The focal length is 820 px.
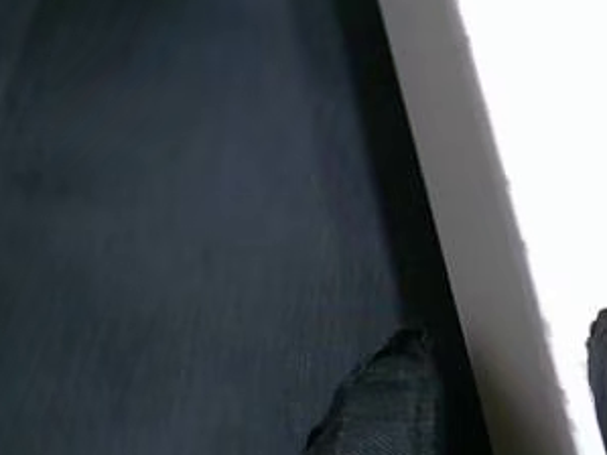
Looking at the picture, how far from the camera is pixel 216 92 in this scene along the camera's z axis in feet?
0.53

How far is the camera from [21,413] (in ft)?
0.40

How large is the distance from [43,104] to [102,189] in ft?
0.07

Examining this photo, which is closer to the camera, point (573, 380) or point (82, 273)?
point (573, 380)

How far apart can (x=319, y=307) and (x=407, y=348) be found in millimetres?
50

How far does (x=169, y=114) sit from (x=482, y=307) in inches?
2.94

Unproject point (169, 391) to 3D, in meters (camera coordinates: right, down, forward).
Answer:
(-0.020, 0.025, 0.127)

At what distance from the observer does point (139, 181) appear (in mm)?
148

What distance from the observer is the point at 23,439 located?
0.393 feet

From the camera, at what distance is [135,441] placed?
4.79 inches

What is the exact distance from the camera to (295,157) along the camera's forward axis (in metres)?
0.15

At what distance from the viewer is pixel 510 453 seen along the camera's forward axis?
4.03 inches

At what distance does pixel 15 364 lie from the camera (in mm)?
126

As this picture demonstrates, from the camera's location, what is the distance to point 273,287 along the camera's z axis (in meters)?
0.14

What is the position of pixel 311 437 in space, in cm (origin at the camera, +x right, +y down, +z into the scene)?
(0.1, 2.1, 8.2)

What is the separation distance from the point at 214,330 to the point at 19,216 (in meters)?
0.04

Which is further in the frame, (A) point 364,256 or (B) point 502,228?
(A) point 364,256

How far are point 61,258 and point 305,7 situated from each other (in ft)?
0.25

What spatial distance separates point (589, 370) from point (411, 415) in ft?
0.09

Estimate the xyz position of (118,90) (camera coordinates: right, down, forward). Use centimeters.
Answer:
(-3.3, -2.5, 15.9)
